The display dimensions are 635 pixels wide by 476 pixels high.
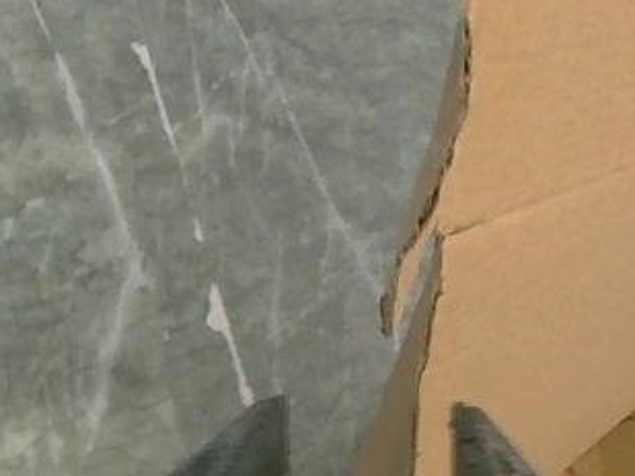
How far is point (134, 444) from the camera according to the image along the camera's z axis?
0.34 meters

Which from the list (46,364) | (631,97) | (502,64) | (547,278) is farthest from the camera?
(46,364)

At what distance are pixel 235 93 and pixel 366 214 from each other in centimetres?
8.7

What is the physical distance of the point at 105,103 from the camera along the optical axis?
38.5cm

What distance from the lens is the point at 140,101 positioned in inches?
15.62

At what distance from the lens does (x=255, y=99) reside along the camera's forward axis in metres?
0.43

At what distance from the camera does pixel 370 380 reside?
0.42m

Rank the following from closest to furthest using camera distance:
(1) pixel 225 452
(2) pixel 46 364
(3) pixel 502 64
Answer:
(1) pixel 225 452
(3) pixel 502 64
(2) pixel 46 364

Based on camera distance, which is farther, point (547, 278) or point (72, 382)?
point (72, 382)

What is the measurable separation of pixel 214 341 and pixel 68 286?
0.207 feet

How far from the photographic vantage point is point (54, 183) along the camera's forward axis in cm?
35.9

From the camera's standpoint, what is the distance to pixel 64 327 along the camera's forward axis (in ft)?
1.11

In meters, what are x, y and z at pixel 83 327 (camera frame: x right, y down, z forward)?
(-0.087, 0.034, 0.343)

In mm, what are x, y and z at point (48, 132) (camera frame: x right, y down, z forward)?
(-105, -41, 365)

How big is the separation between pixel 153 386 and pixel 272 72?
0.17 m

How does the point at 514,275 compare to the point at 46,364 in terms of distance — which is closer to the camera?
the point at 514,275

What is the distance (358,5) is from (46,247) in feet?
0.79

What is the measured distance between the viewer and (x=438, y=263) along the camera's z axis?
0.18m

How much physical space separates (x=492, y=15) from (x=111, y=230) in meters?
0.24

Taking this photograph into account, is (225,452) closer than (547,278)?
Yes

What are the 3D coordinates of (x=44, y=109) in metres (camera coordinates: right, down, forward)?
(-0.107, -0.050, 0.368)

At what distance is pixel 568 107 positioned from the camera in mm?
183

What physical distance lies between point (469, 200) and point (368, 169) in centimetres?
29.2
